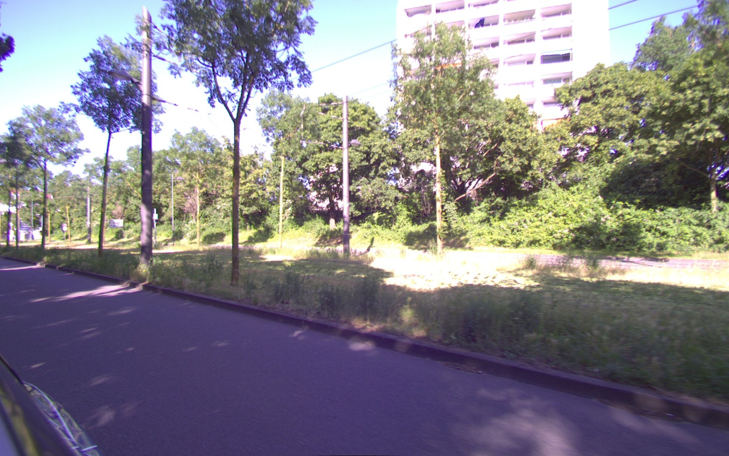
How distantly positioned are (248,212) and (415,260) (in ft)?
96.5

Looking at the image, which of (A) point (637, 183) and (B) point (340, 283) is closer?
(B) point (340, 283)

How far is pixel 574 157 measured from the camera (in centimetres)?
2931

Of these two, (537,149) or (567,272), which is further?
(537,149)

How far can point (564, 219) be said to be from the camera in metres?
23.7

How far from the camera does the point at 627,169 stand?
24.7 meters

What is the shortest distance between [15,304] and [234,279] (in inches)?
179

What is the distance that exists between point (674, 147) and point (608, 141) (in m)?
8.37

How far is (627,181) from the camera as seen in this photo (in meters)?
24.6

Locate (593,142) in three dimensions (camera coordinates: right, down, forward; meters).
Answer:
(15.94, -5.56, 25.77)

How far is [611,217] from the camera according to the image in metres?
21.6

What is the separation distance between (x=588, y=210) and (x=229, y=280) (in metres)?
21.3

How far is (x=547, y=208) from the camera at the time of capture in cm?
2448

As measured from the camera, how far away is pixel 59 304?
8048mm

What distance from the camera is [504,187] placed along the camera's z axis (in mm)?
30107

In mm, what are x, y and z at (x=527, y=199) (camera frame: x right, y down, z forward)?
(12374, -1946, 27800)

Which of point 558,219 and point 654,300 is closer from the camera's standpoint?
point 654,300

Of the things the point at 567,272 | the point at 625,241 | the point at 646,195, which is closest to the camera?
the point at 567,272

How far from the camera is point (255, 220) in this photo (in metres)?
45.5

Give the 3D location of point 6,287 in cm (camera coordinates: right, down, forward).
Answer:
(-1021, 170, 1096)

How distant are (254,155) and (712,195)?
3927 centimetres

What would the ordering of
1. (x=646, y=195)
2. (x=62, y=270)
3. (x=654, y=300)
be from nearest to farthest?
(x=654, y=300) → (x=62, y=270) → (x=646, y=195)

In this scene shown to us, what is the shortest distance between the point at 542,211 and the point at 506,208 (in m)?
2.53
